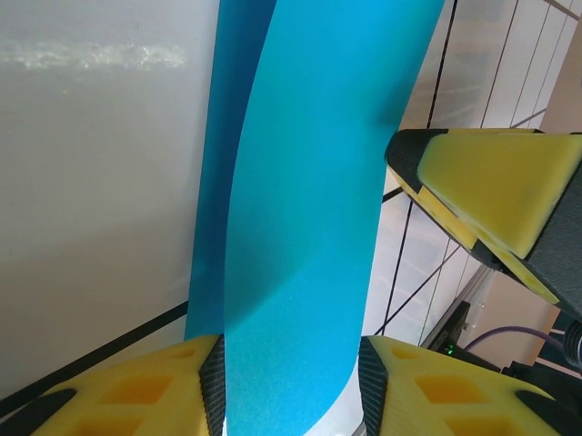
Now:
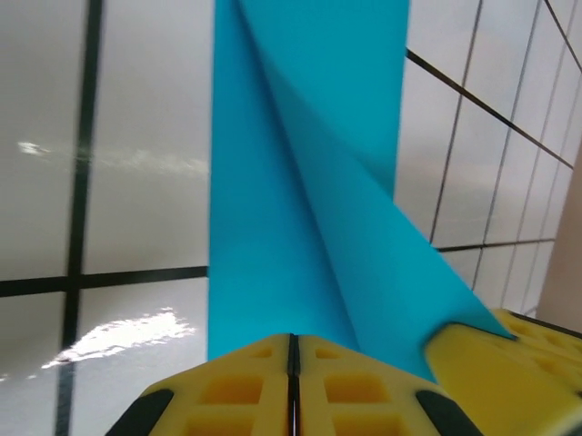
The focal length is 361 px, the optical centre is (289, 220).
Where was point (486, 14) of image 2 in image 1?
out of view
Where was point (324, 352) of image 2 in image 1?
on the gripper
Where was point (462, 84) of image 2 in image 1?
out of view
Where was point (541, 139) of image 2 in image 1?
out of view
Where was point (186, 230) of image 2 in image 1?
[52, 320]
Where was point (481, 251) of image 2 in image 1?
hidden
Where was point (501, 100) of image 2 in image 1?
out of view
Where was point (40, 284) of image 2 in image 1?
out of view
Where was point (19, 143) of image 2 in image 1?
out of view
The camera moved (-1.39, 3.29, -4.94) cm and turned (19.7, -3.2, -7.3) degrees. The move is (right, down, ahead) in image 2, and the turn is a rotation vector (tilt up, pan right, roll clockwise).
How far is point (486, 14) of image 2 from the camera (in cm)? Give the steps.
Match in image 1: out of view, so can't triangulate
Depth by eye: about 21.7 cm
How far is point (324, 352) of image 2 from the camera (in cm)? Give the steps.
Match in image 1: it moves with the camera, so can't triangulate
Depth by eye: about 7.9 cm
